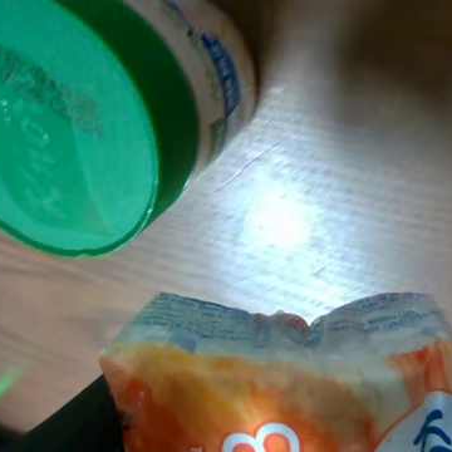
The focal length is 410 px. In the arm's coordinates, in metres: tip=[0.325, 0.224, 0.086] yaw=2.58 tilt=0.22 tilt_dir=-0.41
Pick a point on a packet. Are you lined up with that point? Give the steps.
Packet: pixel (235, 381)
Spot straight below the gripper: (328, 207)
Gap right in the image ≈ -0.003 m
Gap up in the image ≈ 0.018 m (measured parallel to the ground, though from here the point appears below the landing spot)
Image right, in the arm's axes = (cos(yaw), sin(yaw)) = (cos(2.58), sin(2.58)) = (-0.846, 0.533)
Image up, in the arm's axes = (-sin(yaw), cos(yaw)) = (-0.533, -0.846)
Move = gap right × image right + gap up × image up = -0.003 × (-0.846, 0.533) + 0.018 × (-0.533, -0.846) = (-0.007, -0.017) m
Goal = tip + move = (0.325, 0.224) + (-0.007, -0.017) = (0.318, 0.207) m
Distance to move = √((-0.007)² + (-0.017)²) = 0.018 m
Lined up (within 0.02 m)? 0.018 < 0.02, so yes
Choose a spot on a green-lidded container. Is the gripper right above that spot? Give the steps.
Green-lidded container: pixel (80, 96)
Spot straight below the gripper: (328, 207)
Gap right in the image ≈ -0.048 m
Gap up in the image ≈ 0.058 m
Image right, in the arm's axes = (cos(yaw), sin(yaw)) = (cos(2.58), sin(2.58)) = (-0.846, 0.533)
Image up, in the arm's axes = (-sin(yaw), cos(yaw)) = (-0.533, -0.846)
Move = gap right × image right + gap up × image up = -0.048 × (-0.846, 0.533) + 0.058 × (-0.533, -0.846) = (0.010, -0.075) m
Goal = tip + move = (0.325, 0.224) + (0.010, -0.075) = (0.335, 0.149) m
Distance to move = √(0.010² + (-0.075)²) = 0.076 m
Lined up (within 0.02 m)? 0.076 ≥ 0.02, so no
